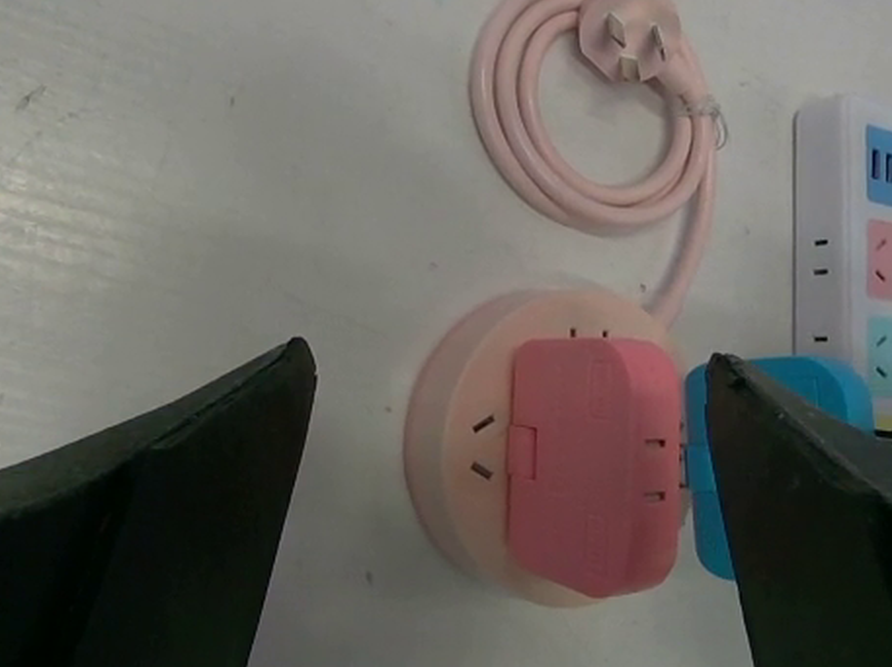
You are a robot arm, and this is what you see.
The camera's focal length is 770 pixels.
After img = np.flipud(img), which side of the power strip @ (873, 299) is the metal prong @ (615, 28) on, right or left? Left.
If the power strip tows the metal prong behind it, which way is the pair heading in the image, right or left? Right.
